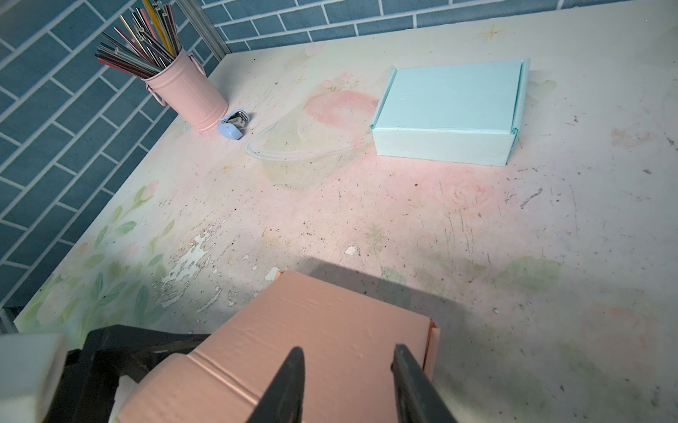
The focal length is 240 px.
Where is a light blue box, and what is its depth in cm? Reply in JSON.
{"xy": [448, 115], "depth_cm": 26.3}
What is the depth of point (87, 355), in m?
0.17
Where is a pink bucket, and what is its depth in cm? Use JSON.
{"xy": [182, 85], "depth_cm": 44.1}
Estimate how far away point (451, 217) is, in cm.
25.4
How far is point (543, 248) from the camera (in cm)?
21.5
